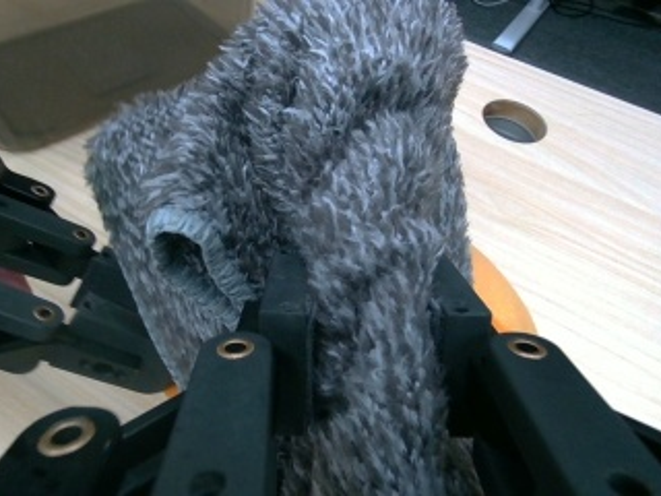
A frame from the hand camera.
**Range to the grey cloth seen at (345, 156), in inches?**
Depth: 3.3 in.

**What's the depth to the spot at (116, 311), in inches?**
About 5.1 in.

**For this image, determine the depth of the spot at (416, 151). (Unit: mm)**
That's 86 mm.

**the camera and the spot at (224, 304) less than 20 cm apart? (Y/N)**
Y

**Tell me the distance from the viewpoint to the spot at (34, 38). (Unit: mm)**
The spot at (34, 38) sits about 325 mm away.

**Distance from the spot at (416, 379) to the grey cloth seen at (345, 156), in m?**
My estimate is 0.042 m.

